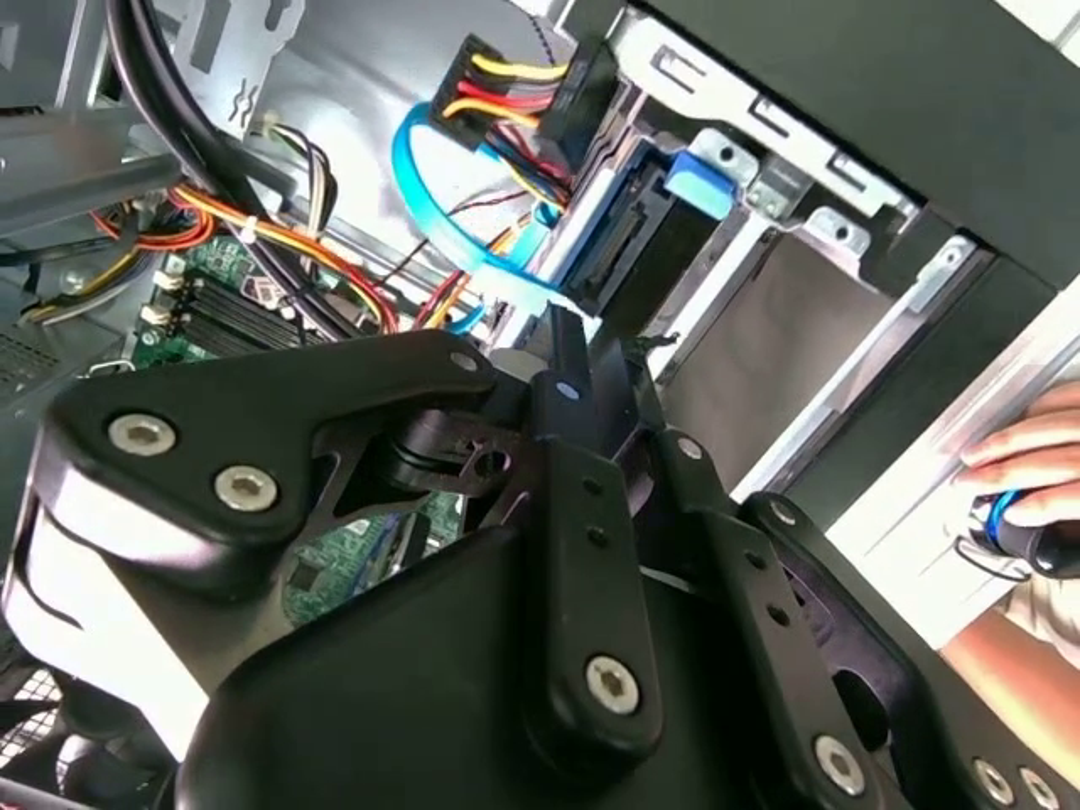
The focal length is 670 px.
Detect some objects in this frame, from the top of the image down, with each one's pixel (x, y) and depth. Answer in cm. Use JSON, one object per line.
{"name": "black cable bundle", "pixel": [147, 71], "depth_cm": 18.6}
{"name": "black power connector", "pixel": [581, 102], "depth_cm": 13.7}
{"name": "black power connector", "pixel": [469, 130], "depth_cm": 16.8}
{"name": "orange red wire bundle", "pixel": [206, 210], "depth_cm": 22.4}
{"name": "black cable bundle", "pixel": [49, 253], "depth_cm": 32.2}
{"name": "green circuit board", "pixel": [321, 574], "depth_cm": 40.7}

